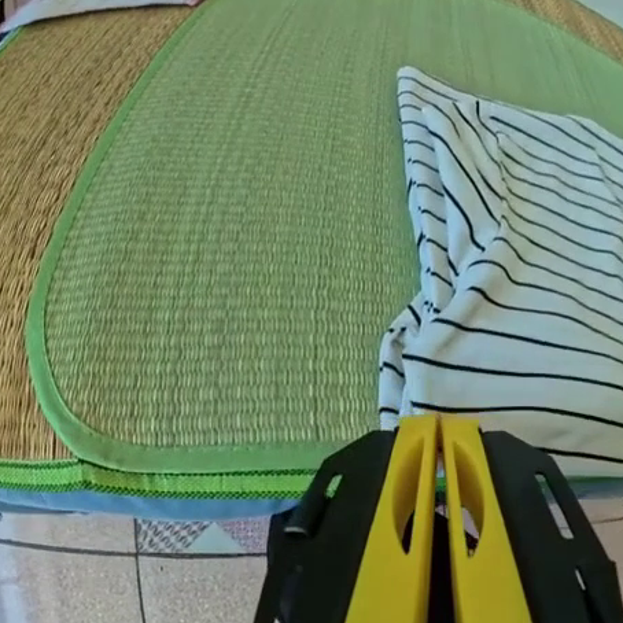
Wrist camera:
Q: How far is the spot at pixel <190, 390> from where the picture was taken? Give it in centimeters. Roughly is fine.
A: About 23 centimetres.
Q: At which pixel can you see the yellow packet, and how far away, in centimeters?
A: Not in view.
Q: Tell me the distance from the viewpoint to the spot at pixel <410, 140>. Give it in centimeters. Roughly is fine.
A: About 31 centimetres.
Q: Find the striped long sleeve shirt and give the pixel.
A: <546, 271>
Q: Find a green woven mat. Give the pixel, then the depth in centimeters.
A: <227, 214>, 29 centimetres
